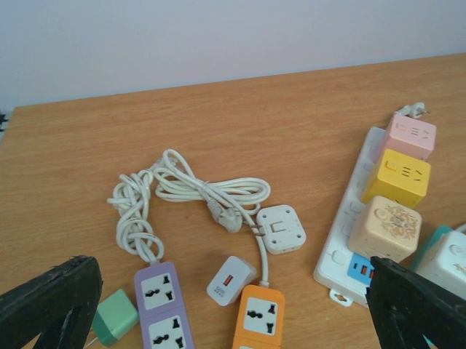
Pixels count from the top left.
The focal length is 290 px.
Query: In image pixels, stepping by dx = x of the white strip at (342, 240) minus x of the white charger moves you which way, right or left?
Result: Right.
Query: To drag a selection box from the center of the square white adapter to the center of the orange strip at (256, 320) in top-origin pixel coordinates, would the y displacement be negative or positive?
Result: Positive.
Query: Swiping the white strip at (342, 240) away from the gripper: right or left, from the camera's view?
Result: Right.
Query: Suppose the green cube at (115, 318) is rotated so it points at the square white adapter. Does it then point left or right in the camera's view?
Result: Right.
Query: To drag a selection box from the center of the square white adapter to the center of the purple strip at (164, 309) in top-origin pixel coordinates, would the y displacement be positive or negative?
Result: Positive.
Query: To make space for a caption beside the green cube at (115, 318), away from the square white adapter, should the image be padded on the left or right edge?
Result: Left.
